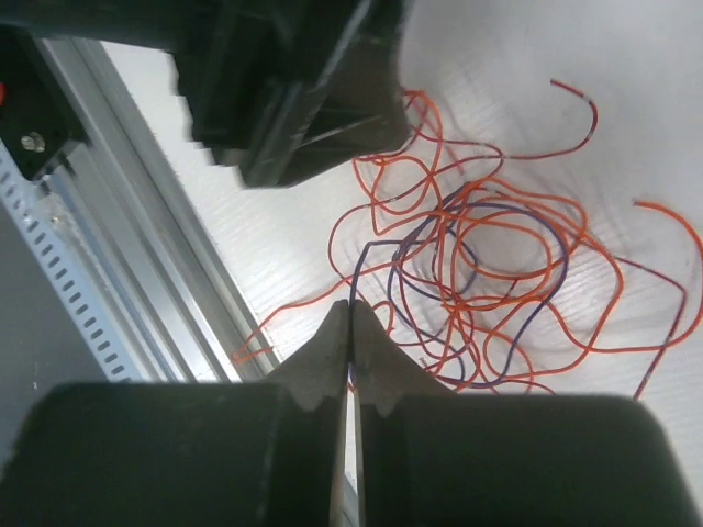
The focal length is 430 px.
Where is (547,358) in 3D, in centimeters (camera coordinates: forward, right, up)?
(22.0, 10.0, -4.6)

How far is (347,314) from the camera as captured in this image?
13.2 centimetres

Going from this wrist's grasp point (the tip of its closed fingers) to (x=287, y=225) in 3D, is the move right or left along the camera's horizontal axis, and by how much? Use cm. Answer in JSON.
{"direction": "left", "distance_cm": 3.8}

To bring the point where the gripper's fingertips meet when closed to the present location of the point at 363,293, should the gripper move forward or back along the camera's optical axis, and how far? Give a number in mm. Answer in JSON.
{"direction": "forward", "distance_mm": 100}

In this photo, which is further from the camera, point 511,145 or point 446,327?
point 446,327

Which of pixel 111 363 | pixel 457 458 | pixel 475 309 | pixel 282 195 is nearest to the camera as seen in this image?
pixel 457 458

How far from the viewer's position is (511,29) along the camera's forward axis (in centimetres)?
19.1

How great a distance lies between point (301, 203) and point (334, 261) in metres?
0.039

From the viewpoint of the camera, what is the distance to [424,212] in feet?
0.737

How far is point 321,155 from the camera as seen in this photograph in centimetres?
17.0

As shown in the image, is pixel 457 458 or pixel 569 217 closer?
pixel 457 458

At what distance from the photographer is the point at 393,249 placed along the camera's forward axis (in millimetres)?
236

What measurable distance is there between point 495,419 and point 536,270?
196mm

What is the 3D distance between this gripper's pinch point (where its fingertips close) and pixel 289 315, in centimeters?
12.9

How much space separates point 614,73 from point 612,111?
0.051ft

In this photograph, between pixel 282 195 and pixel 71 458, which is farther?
pixel 282 195

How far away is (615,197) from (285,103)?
0.156 metres

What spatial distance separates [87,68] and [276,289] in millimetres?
196

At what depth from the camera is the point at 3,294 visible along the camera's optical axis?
0.378 metres

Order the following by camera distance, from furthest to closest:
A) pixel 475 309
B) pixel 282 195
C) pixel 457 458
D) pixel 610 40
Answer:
1. pixel 282 195
2. pixel 475 309
3. pixel 610 40
4. pixel 457 458

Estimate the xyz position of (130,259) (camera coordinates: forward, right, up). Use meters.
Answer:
(0.311, -0.163, 0.007)

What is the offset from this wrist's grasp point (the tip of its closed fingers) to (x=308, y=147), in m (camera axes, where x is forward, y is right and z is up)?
(0.015, -0.016, 0.064)

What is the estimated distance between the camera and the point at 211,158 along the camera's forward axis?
138 millimetres

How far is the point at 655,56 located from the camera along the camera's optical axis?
6.87 inches

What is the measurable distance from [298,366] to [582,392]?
0.186m

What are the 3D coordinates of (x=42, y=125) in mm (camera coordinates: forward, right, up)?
(296, -217, 100)

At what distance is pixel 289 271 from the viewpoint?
26.4 centimetres
